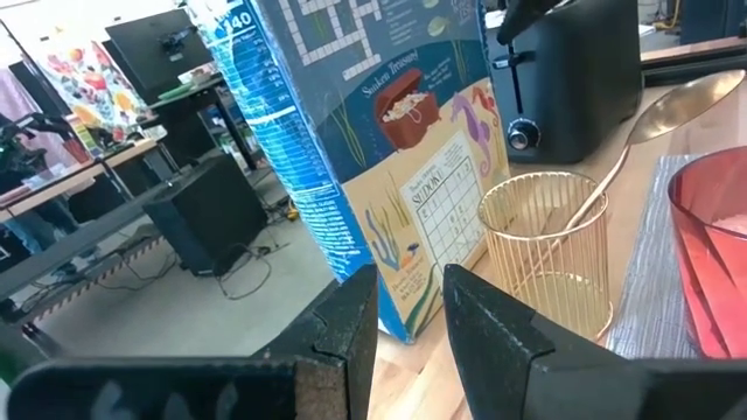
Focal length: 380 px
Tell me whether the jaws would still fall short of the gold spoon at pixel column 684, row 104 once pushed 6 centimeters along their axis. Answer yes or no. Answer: Yes
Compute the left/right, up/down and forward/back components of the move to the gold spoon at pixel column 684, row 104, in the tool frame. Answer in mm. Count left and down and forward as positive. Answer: (-139, -43, 93)
